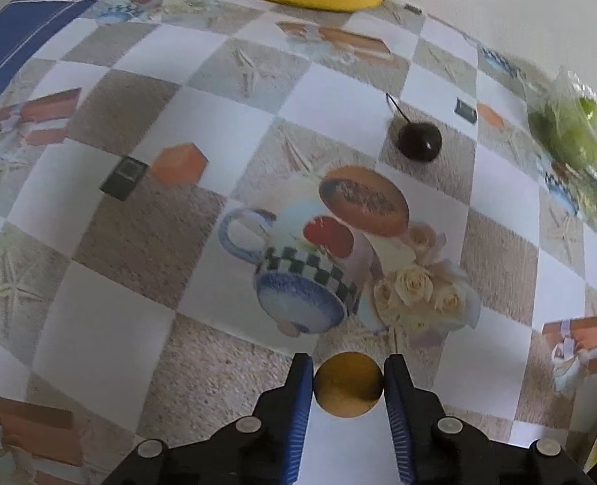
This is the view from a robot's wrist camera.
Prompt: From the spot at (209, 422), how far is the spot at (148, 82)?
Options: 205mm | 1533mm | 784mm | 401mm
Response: 205mm

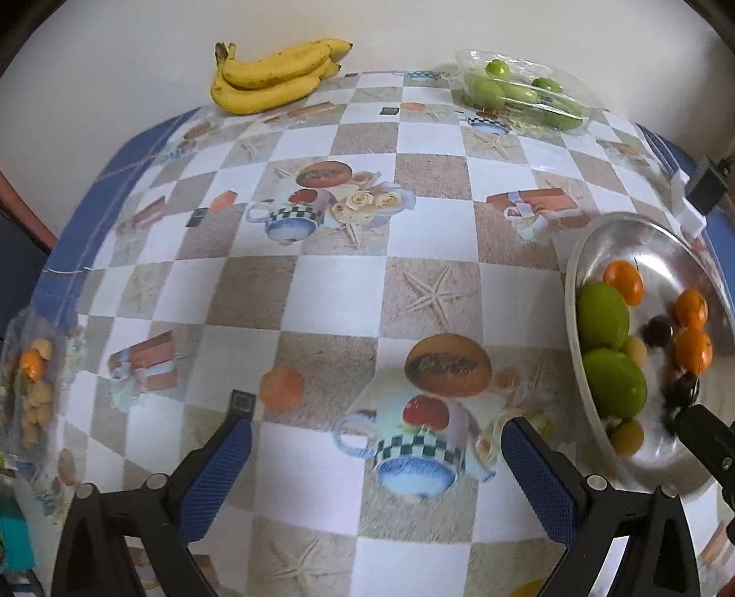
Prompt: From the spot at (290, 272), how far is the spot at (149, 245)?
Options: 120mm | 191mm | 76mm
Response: 191mm

